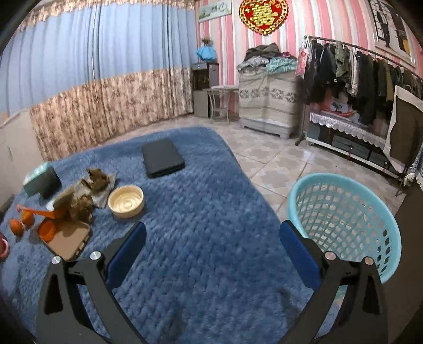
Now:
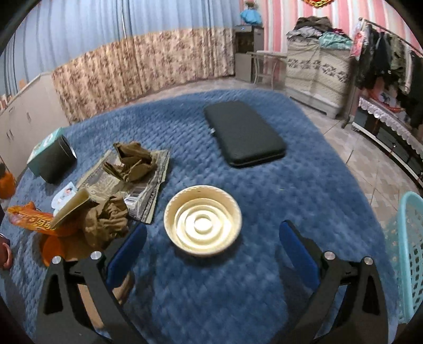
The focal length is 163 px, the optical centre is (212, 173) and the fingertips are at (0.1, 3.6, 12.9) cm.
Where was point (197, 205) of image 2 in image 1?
[126, 196]
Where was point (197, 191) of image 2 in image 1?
[125, 189]
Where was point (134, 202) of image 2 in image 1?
[97, 200]
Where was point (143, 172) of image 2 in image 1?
[102, 184]
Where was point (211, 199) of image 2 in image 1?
[132, 192]
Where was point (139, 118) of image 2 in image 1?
[102, 156]
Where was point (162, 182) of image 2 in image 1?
[111, 189]
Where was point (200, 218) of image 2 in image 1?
[126, 201]
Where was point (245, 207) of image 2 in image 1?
[151, 196]
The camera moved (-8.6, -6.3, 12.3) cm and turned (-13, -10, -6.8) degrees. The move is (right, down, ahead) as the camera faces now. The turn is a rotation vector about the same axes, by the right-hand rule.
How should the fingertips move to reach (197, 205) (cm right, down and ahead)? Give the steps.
Same point in image 1: (126, 196)
Lens distortion: large, but it has little effect on this depth
Without the rotation = (126, 196) rotated by (13, 10, 6.8) degrees = (160, 151)
Disparity in y = 151 - 205 = -54 px
Pixels from centre = 151 - 173 = -22 px
Depth = (focal length × move down - pixels from centre × move ahead) / disparity = (163 × (-6.3) - (-22) × 12.3) / (-54) = (-1026.9 - (-270.6)) / (-54) = -756.3 / (-54) = 14.0 cm
Right of the camera = (x - centre x) × depth / focal length = (197 - 212) × 14.0 / 163 = -1.3 cm
Down from the camera = (y - centre y) × depth / focal length = (205 - 173) × 14.0 / 163 = 2.7 cm
From the fingertips = (right, down, depth) - fingertips = (-1.3, 2.7, 14.0) - (0.1, 3.6, 12.9) = (-1.4, -0.9, 1.1) cm
If I closed now, would that point be between the fingertips? maybe
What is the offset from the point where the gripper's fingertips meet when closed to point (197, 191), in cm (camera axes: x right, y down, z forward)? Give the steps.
Same point in image 1: (125, 189)
Lens distortion: large, but it has little effect on this depth
Without the rotation = (125, 189) rotated by (13, 10, 6.8) degrees = (159, 144)
Disparity in y = 144 - 191 = -47 px
Pixels from centre = 144 - 173 = -29 px
Depth = (focal length × move down - pixels from centre × move ahead) / disparity = (163 × (-6.3) - (-29) × 12.3) / (-47) = (-1026.9 - (-356.7)) / (-47) = -670.2 / (-47) = 14.3 cm
Right of the camera = (x - centre x) × depth / focal length = (197 - 212) × 14.3 / 163 = -1.3 cm
Down from the camera = (y - centre y) × depth / focal length = (191 - 173) × 14.3 / 163 = 1.6 cm
From the fingertips = (right, down, depth) - fingertips = (-1.3, 1.6, 14.3) - (0.1, 3.6, 12.9) = (-1.4, -2.0, 1.4) cm
If I closed now, would that point be between the fingertips? no
